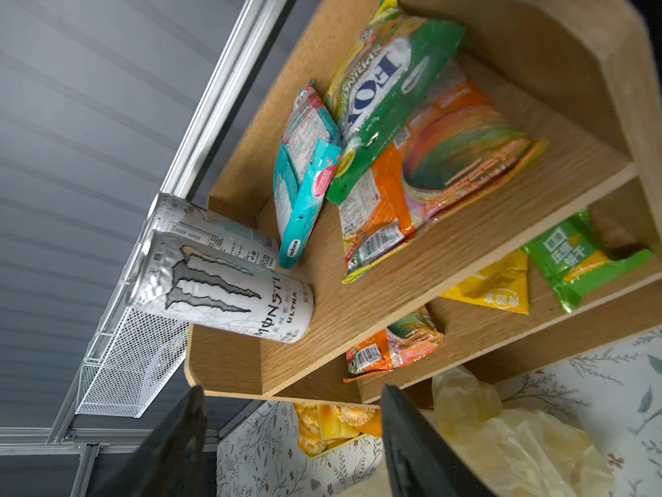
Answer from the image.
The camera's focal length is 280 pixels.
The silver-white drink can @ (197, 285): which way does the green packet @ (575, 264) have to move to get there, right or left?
left
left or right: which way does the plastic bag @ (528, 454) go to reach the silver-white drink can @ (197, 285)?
left
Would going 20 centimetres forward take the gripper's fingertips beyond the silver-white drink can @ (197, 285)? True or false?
true
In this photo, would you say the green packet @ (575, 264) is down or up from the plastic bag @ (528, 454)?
up
